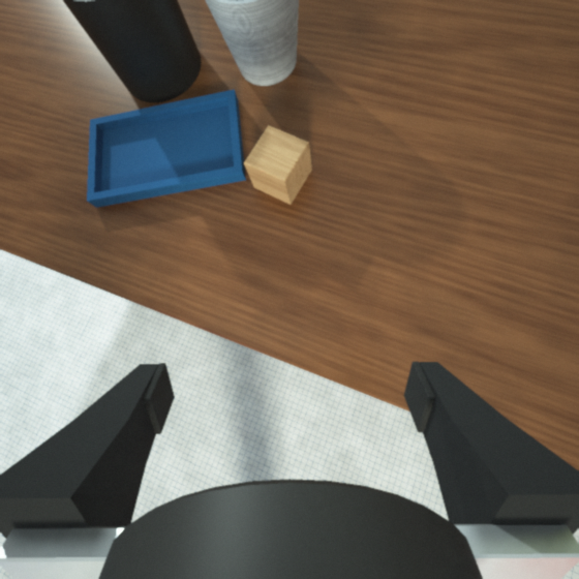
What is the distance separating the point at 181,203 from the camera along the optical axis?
0.31 m

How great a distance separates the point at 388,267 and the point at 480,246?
74 mm

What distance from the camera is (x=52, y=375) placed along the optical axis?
1.03m

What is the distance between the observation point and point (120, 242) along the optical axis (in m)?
0.31

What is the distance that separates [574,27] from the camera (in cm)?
30.3

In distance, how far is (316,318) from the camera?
0.27 meters

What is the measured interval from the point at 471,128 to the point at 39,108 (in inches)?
17.33

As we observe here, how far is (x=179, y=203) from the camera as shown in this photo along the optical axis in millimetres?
311

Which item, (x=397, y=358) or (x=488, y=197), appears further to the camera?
(x=488, y=197)

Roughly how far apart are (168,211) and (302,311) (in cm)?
15.8

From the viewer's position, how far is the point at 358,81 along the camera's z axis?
12.53 inches

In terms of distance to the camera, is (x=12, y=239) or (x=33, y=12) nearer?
(x=12, y=239)

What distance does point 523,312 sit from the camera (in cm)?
25.0

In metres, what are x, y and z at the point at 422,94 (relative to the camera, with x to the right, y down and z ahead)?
(0.122, -0.179, 0.306)

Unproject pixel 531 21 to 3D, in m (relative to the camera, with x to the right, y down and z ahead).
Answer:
(0.225, -0.249, 0.310)

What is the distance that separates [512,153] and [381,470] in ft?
2.69
